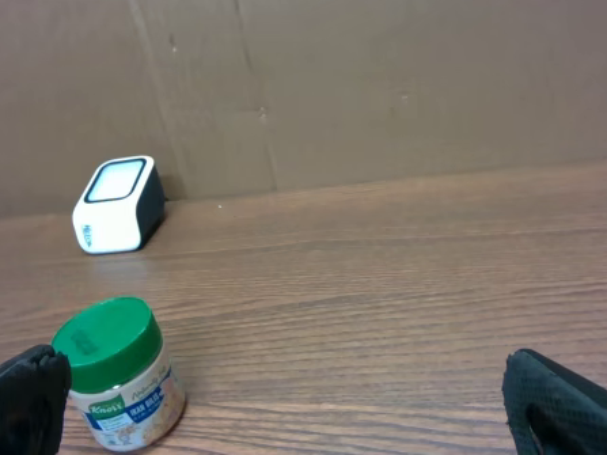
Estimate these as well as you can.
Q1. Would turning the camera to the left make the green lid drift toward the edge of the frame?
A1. no

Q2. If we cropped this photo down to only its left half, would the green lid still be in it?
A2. yes

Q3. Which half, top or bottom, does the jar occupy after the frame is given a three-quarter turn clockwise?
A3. bottom

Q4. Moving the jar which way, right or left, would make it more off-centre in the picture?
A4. left

